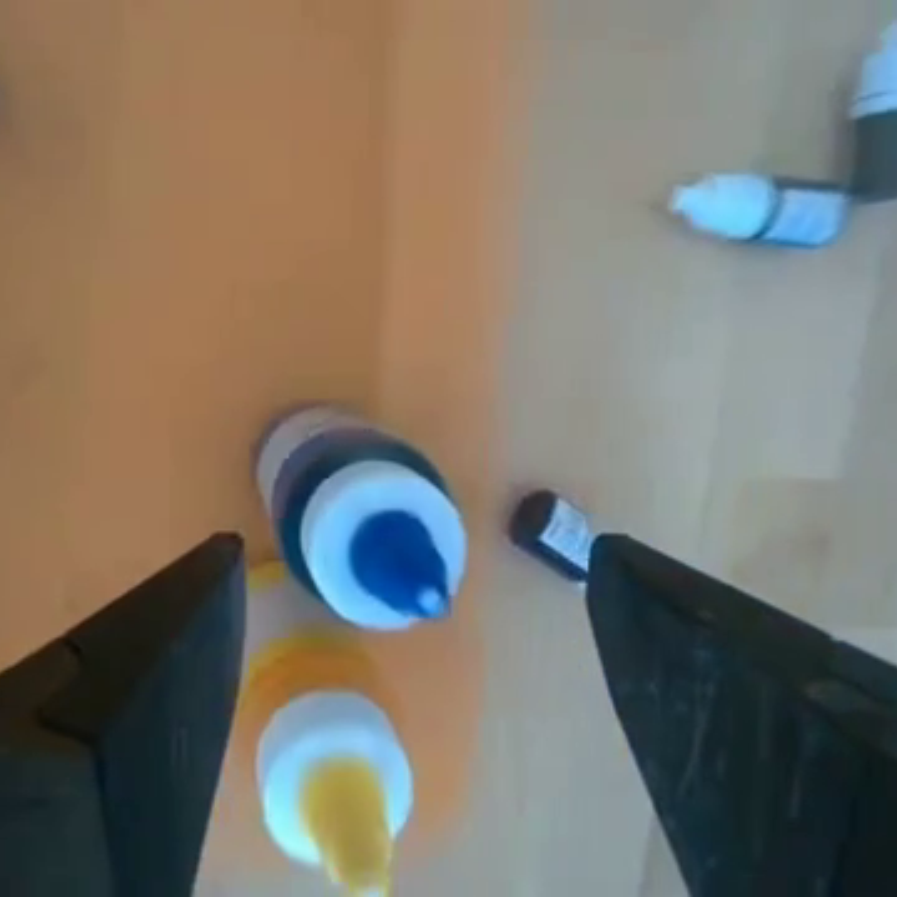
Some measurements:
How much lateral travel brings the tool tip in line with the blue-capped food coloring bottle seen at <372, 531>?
0.4cm left

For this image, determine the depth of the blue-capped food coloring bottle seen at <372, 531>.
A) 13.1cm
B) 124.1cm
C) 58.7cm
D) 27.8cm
A)

